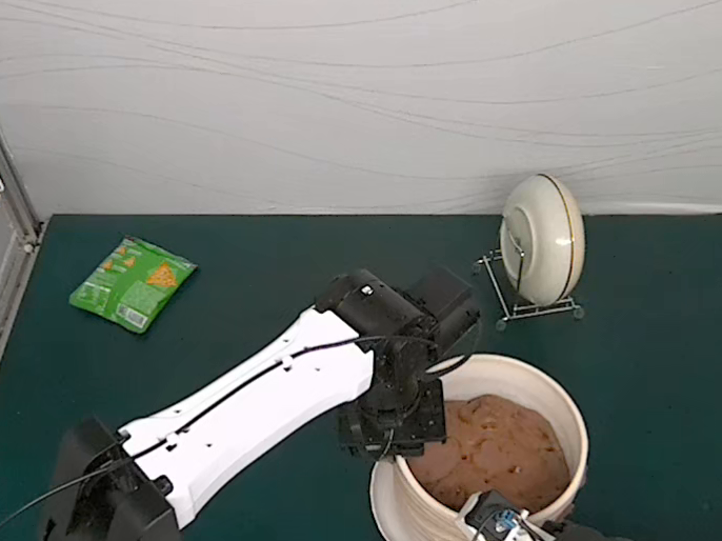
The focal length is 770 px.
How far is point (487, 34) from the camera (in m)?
1.010
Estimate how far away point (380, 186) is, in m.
1.224
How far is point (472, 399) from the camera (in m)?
0.907
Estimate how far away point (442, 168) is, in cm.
122.9
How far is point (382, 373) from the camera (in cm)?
58.2
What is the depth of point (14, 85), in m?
1.065
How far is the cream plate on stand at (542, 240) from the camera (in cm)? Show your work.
Physical size ≈ 17.7 cm
Opposite edges: (542, 174), (542, 307)
Size in the image = 307 − 174 = 133 px
Distance from the camera = focal length × physical size ÷ size in the image = 770 × 17.7 ÷ 133 = 102.5 cm
